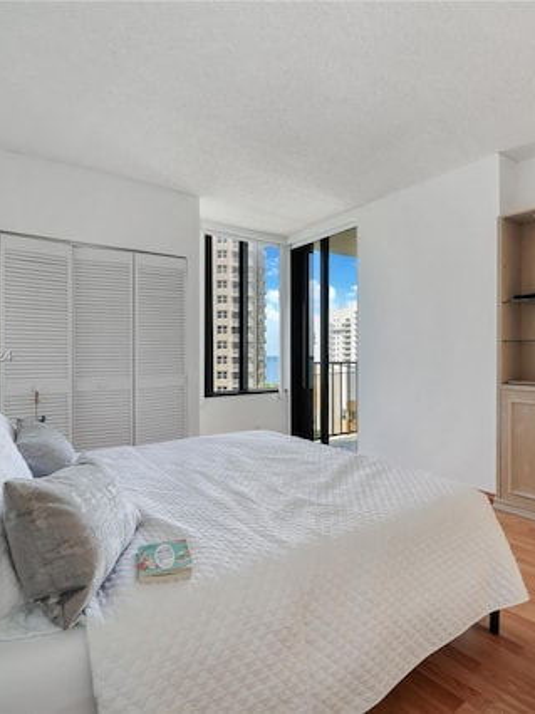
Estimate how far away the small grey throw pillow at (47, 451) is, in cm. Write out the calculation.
Edge pixels: (20, 419), (51, 474)
True size ≈ 26.5 cm
Size in pixels = √((51 - 20)² + (474 - 419)²) = 63 px
Focal length ≈ 450 px
Distance = focal length × true size / size in pixels = 450 × 26.5 / 63 = 189.3 cm
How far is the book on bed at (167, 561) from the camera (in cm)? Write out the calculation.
Edge pixels: (135, 561), (192, 561)
True size ≈ 15.5 cm
Size in pixels = 192 - 135 = 57 px
Distance = focal length × true size / size in pixels = 450 × 15.5 / 57 = 122.4 cm
